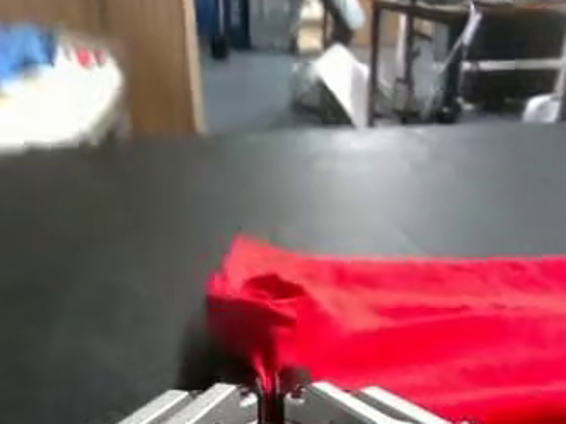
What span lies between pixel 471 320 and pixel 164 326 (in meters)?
0.139

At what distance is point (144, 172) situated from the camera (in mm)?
462

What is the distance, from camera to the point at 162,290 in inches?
11.58

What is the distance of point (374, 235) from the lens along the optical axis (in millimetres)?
358

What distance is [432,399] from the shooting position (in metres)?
0.238

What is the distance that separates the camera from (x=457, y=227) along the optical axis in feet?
1.213

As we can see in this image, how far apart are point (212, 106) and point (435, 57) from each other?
162.9 centimetres

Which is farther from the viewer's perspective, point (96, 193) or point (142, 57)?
point (142, 57)

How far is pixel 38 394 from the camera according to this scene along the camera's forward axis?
21.9cm

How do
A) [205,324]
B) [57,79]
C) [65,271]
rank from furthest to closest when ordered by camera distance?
1. [57,79]
2. [65,271]
3. [205,324]

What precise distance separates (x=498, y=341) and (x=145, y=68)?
973mm

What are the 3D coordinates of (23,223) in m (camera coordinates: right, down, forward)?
(-0.178, 0.008, 0.371)

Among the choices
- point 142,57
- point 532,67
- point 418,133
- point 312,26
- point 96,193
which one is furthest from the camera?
point 312,26

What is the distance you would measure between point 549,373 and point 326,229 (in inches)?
6.74

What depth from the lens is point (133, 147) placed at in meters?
0.523

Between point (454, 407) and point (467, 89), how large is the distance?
12.913 feet

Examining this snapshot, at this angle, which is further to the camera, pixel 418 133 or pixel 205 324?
pixel 418 133

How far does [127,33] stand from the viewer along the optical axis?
114.7 cm

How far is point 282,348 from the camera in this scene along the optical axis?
0.819 ft

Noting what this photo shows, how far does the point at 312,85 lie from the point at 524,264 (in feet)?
11.411

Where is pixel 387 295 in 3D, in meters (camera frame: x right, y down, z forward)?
(0.050, 0.041, 0.273)

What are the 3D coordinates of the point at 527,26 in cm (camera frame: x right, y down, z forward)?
(153.5, -116.4, 370.3)

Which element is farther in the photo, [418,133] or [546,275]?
[418,133]
